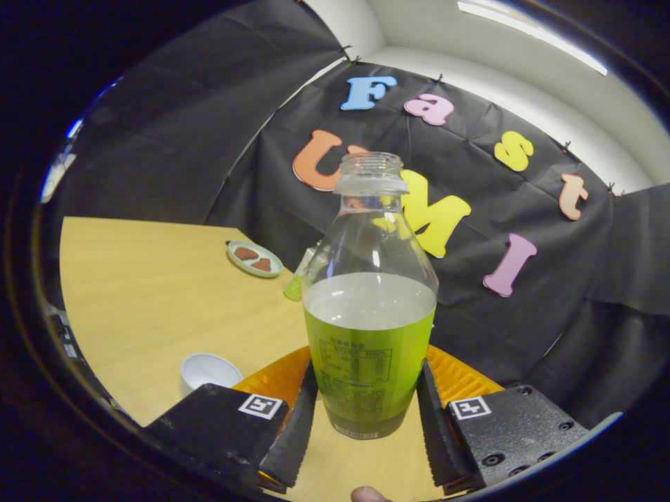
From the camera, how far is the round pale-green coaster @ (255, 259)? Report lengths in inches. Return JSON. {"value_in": 29.5}
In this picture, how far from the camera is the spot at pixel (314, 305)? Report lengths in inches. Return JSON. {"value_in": 3.8}
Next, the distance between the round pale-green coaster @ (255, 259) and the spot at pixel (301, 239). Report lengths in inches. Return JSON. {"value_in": 8.3}
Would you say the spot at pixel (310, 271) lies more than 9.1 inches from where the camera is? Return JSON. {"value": false}
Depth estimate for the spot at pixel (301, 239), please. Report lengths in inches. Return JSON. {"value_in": 34.5}
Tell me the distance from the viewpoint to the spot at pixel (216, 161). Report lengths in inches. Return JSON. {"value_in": 33.3}
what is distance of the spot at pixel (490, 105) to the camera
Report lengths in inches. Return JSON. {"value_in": 26.4}
